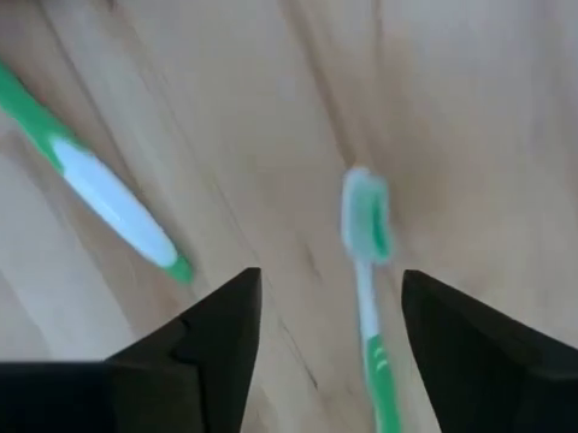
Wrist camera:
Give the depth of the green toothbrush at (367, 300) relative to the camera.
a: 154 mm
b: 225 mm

a

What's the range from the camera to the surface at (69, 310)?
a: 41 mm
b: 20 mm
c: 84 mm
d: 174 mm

d

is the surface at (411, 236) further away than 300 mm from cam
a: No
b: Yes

a

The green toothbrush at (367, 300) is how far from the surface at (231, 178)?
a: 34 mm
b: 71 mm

b

